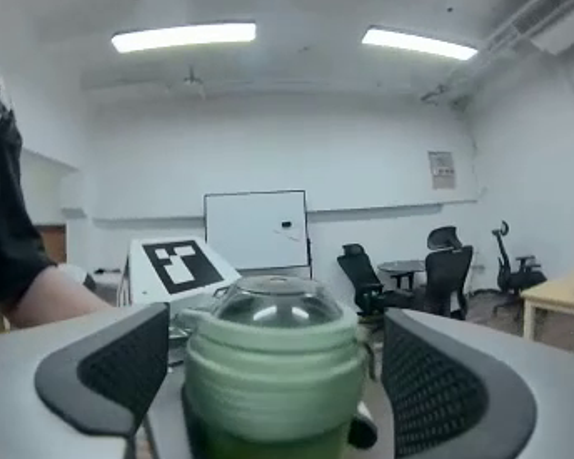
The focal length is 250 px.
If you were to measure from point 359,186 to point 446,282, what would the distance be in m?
1.754

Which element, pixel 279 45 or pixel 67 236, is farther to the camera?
pixel 67 236

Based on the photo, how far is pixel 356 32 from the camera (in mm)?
2276

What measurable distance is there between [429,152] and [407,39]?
6.733ft

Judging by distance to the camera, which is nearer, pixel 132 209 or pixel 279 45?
pixel 279 45

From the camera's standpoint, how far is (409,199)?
11.027 feet

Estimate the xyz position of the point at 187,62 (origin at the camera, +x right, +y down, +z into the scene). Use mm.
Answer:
(-1246, -2061, 2576)

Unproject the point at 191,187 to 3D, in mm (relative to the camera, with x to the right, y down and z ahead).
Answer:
(-1243, -521, 3081)

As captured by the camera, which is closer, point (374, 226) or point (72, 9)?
point (72, 9)

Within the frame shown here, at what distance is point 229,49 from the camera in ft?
8.003

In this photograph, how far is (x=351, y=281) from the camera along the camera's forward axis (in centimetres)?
303.9

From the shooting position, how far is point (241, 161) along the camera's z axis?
10.302ft

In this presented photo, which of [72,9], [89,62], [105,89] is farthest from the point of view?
[105,89]

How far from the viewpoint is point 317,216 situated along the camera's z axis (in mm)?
3294

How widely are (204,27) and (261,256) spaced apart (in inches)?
96.07

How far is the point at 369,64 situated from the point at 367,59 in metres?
0.107

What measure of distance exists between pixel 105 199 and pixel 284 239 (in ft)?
8.198

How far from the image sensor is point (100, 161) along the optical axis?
295.0 centimetres

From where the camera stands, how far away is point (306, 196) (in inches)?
127.12

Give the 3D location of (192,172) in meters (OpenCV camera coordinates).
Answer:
(-1.232, -0.721, 3.080)

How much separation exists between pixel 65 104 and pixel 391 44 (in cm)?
384.1

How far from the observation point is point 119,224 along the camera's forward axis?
3.006 meters

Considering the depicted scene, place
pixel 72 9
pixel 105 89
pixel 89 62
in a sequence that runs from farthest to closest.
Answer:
pixel 105 89, pixel 89 62, pixel 72 9
